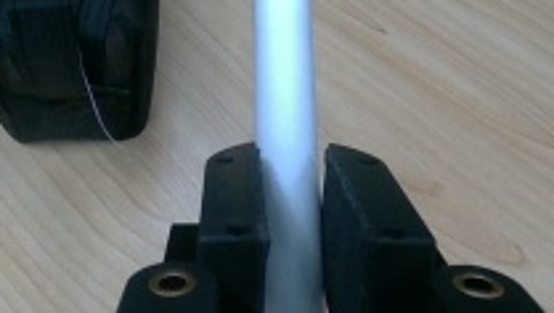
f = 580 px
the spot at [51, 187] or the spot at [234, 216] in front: The spot at [234, 216]
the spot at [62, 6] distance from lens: 165 millimetres
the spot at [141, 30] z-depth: 204 millimetres
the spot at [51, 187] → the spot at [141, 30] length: 73 millimetres
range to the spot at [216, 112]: 255 millimetres
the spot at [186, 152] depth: 241 millimetres
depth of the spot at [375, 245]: 75 millimetres
